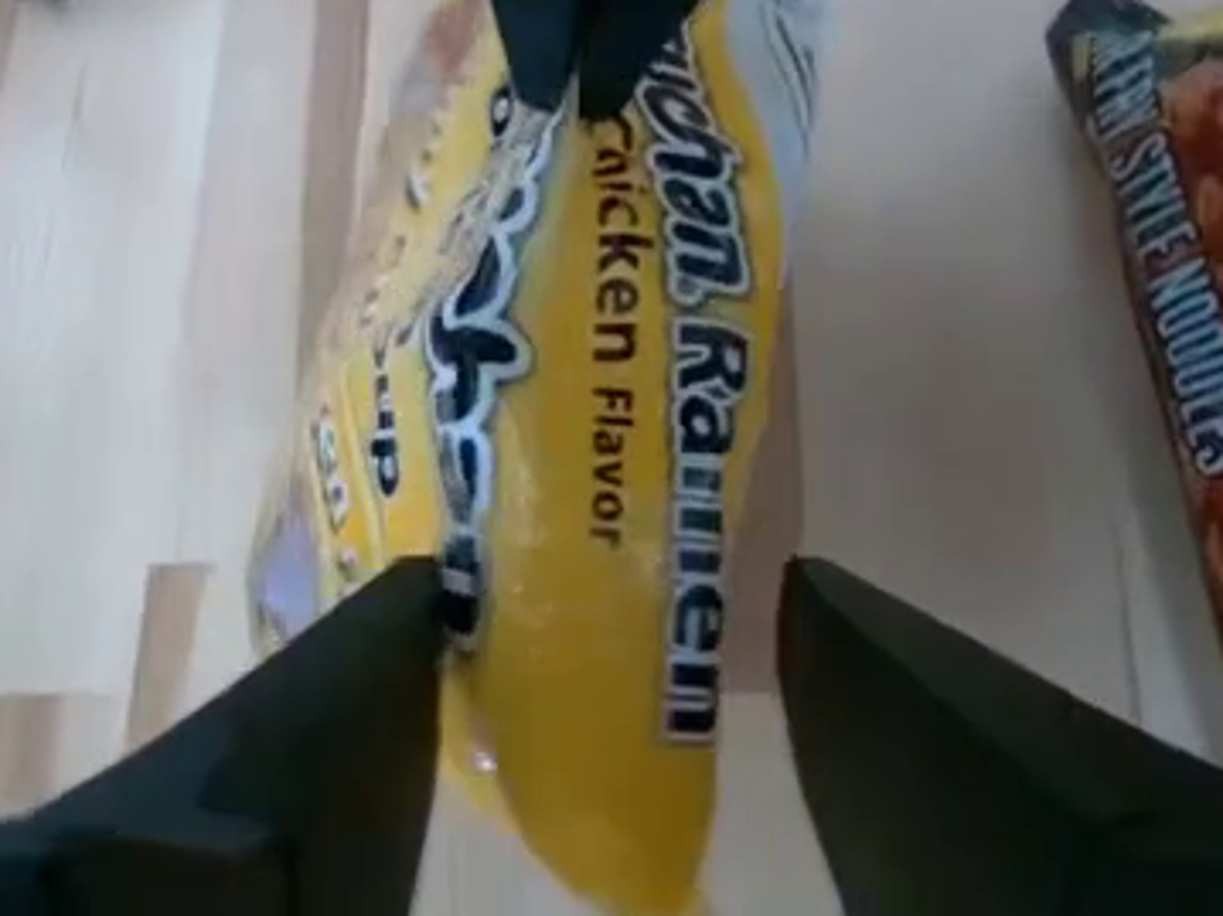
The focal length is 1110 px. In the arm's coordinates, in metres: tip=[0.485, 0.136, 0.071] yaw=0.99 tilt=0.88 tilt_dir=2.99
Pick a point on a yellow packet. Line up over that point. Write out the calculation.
Yellow packet: at (539, 389)
Spot straight below the gripper: (617, 609)
Offset right in the image ≈ -0.001 m
Offset up in the image ≈ 0.017 m
Image right, in the arm's axes = (cos(yaw), sin(yaw)) = (cos(0.99), sin(0.99)) = (0.549, 0.836)
Image up, in the arm's axes = (-sin(yaw), cos(yaw)) = (-0.836, 0.549)
Move = offset right * image right + offset up * image up = -0.001 * (0.549, 0.836) + 0.017 * (-0.836, 0.549) = (-0.015, 0.008) m
Target = tip + move = (0.485, 0.136) + (-0.015, 0.008) = (0.470, 0.144) m
Distance to move = sqrt((-0.015)^2 + 0.008^2) = 0.017 m
Already lined up (within 0.02 m)? 0.017 < 0.02, so yes
